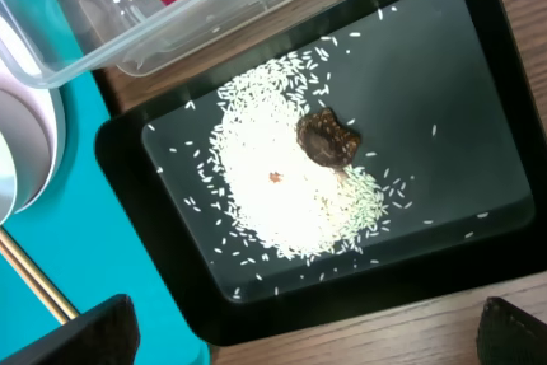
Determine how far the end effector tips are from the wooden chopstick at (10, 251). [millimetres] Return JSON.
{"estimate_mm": 401}
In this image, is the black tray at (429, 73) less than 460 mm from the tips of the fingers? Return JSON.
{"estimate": true}
